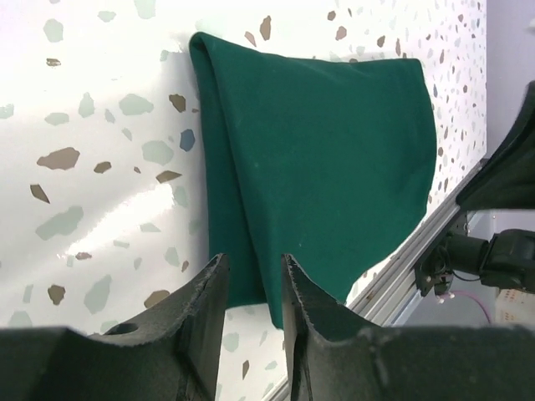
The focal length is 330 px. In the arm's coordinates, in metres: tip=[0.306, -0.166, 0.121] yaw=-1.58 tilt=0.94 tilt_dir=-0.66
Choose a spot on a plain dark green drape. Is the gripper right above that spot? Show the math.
Plain dark green drape: at (320, 148)
Going straight down, the gripper lands at: (162, 220)
Error right in the image ~ 0.111 m
Error up in the image ~ 0.052 m
Image right, in the arm's axes = (cos(yaw), sin(yaw)) = (cos(-1.58), sin(-1.58)) = (-0.009, -1.000)
Image up, in the arm's axes = (-sin(yaw), cos(yaw)) = (1.000, -0.009)
Move = error right * image right + error up * image up = 0.111 * (-0.009, -1.000) + 0.052 * (1.000, -0.009) = (0.051, -0.111) m
Goal = tip + move = (0.306, -0.166) + (0.051, -0.111) = (0.357, -0.277) m
Length of the move = sqrt(0.051**2 + (-0.111)**2) = 0.122 m
Lined up (within 0.02 m)? 0.122 >= 0.02, so no
